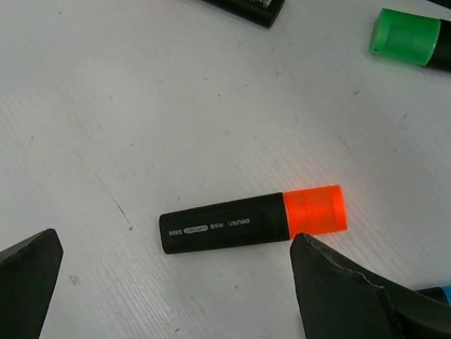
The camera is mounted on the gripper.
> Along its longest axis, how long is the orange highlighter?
~10.5 cm
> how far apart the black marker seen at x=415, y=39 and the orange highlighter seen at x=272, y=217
~12.7 cm
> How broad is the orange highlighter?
~2.6 cm
